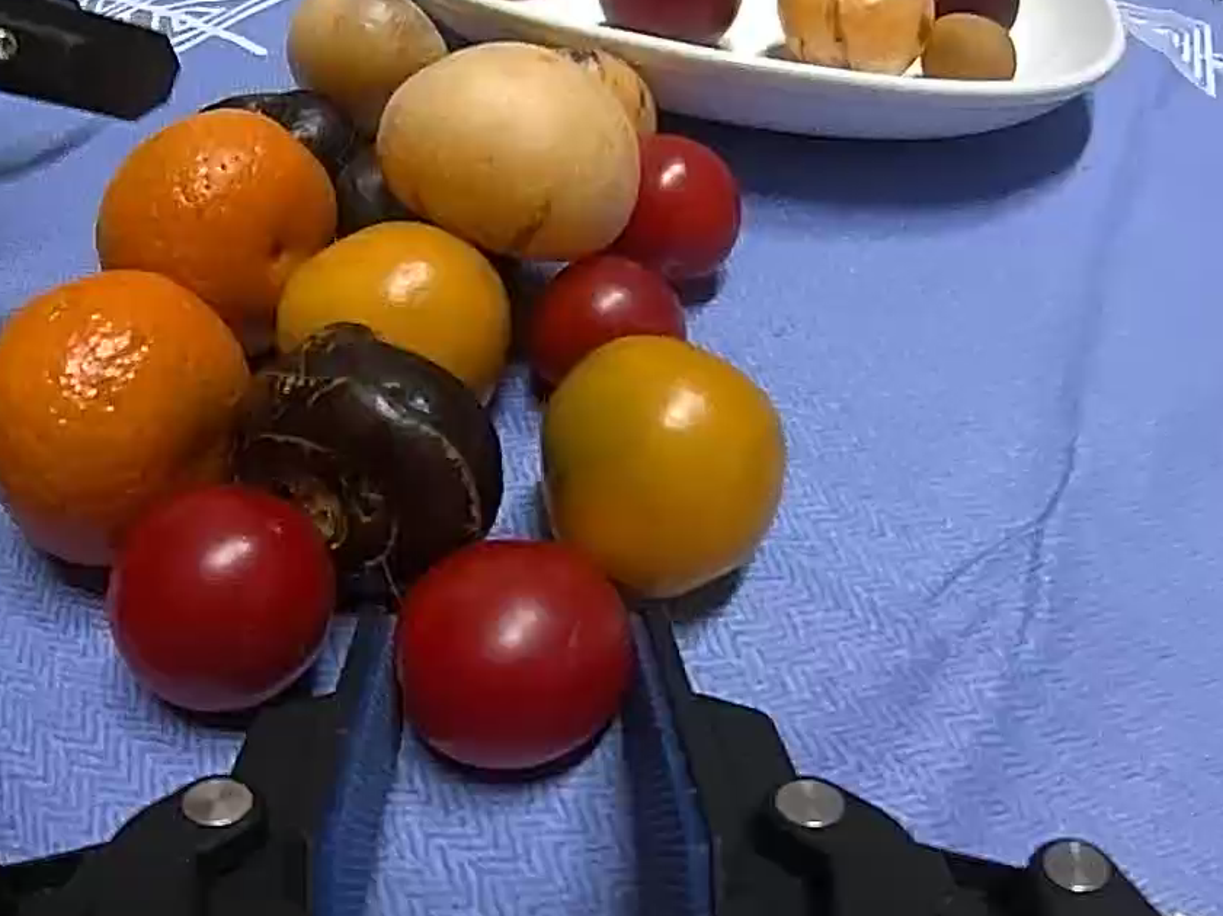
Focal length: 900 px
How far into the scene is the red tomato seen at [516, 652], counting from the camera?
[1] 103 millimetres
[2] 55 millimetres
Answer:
1
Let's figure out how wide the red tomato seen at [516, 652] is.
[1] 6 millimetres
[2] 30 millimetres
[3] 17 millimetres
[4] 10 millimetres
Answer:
2
